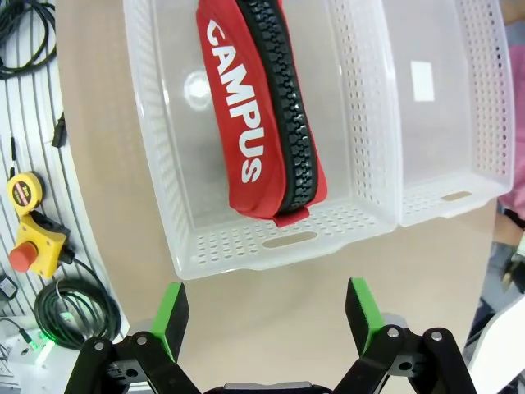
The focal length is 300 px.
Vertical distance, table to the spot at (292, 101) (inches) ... 4.3
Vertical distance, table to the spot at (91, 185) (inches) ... 0.0
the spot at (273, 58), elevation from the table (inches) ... 4.3
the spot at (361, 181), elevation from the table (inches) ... 0.9
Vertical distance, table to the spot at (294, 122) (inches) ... 4.3
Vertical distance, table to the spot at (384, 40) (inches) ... 2.9
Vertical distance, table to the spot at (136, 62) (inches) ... 2.8
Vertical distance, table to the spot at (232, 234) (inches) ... 0.9
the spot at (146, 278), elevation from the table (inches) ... 0.0
